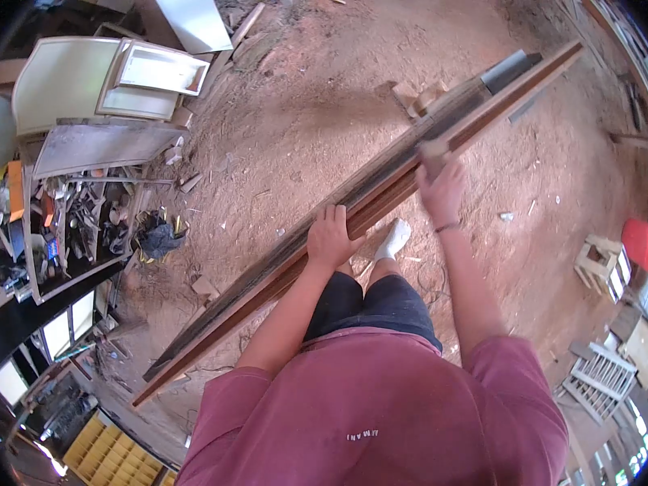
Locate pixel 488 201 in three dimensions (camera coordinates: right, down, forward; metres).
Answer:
(0.964, -0.250, 1.222)

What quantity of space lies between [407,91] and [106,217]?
199.4 centimetres

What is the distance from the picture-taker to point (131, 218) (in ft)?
4.350

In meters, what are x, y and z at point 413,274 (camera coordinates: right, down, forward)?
(0.516, 0.180, 1.372)

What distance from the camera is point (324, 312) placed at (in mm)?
604

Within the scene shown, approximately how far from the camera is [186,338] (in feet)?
2.490

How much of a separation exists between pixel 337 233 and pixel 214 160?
1.097m

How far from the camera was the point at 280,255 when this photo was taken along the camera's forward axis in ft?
2.086

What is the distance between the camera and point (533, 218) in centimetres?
117.5

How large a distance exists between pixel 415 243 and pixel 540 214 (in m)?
0.941

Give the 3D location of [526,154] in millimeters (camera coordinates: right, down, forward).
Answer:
(1248, -562, 1084)

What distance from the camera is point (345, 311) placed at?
2.007 ft

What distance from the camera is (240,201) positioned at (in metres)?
1.365

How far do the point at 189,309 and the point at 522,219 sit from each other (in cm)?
235.2

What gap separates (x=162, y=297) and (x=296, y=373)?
1767 mm

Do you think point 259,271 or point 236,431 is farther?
point 259,271

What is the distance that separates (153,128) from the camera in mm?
850

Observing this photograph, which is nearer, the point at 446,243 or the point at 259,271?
the point at 446,243

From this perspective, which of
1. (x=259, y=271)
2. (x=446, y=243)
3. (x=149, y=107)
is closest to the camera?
(x=446, y=243)

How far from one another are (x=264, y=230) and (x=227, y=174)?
395 millimetres

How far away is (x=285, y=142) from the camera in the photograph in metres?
1.252

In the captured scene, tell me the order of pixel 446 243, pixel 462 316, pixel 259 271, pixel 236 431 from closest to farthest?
pixel 236 431 < pixel 462 316 < pixel 446 243 < pixel 259 271

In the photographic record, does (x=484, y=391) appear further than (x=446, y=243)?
No
